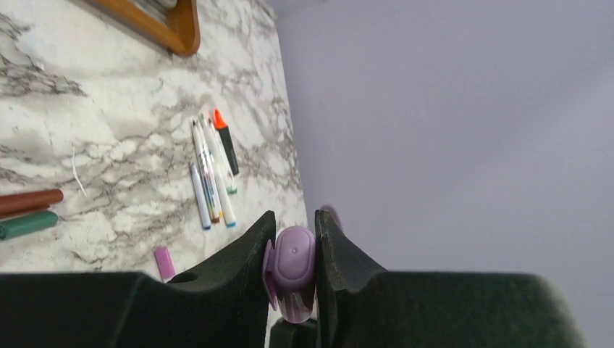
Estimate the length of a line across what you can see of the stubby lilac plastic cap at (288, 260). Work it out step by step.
Real size ≈ 3.5 cm
Edge pixels: (287, 320), (289, 227)
Apparent size = √((289 − 287)² + (320 − 227)²) = 93 px
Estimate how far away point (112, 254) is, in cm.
26.7
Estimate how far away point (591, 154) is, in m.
0.64
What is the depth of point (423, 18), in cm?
73.0
